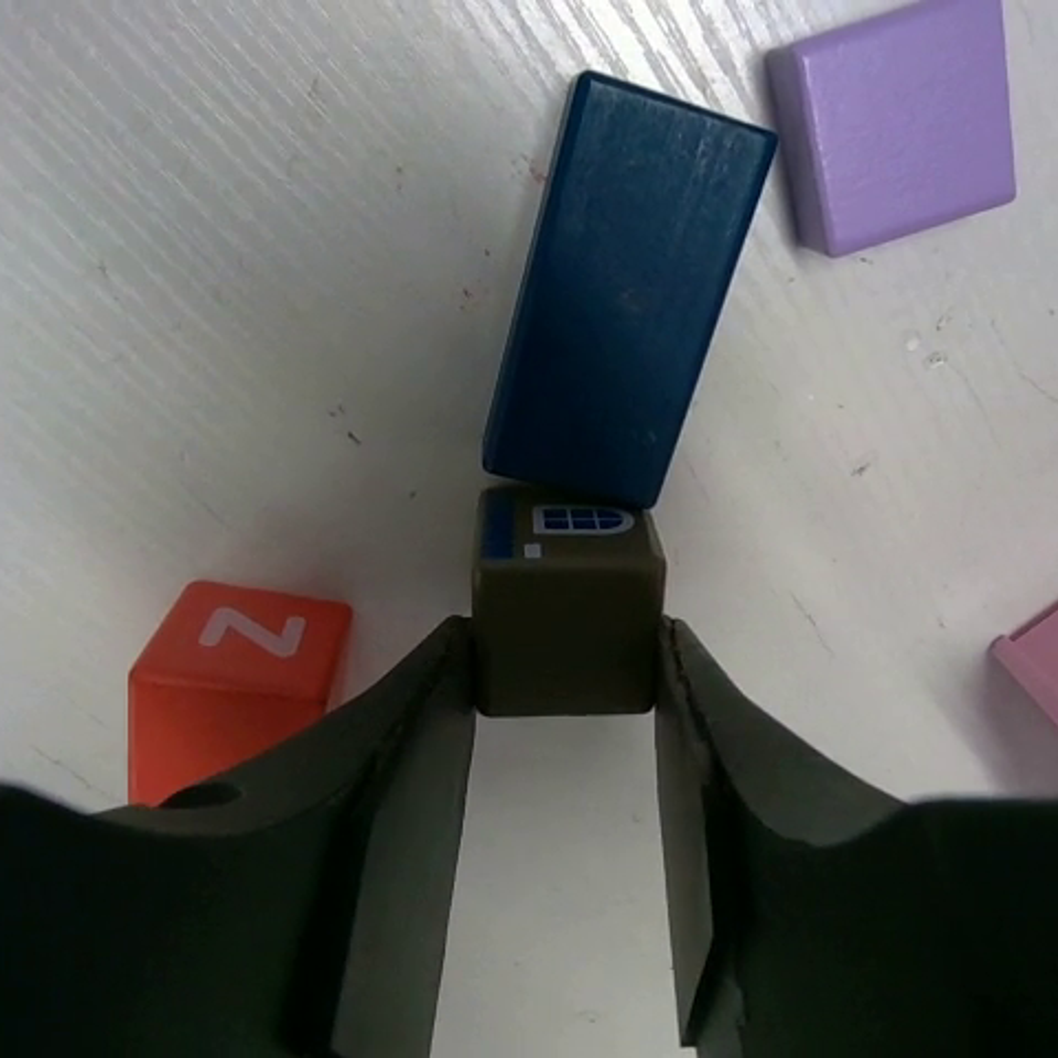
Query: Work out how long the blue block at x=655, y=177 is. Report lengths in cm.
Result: 5.9 cm
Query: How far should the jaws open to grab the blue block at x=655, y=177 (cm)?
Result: 2.9 cm
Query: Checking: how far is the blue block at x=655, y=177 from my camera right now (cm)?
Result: 12.1 cm
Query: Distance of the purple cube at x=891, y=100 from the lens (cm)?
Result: 12.0 cm
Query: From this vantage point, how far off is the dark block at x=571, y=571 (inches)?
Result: 5.1 in
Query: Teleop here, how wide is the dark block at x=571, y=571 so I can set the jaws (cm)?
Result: 2.8 cm
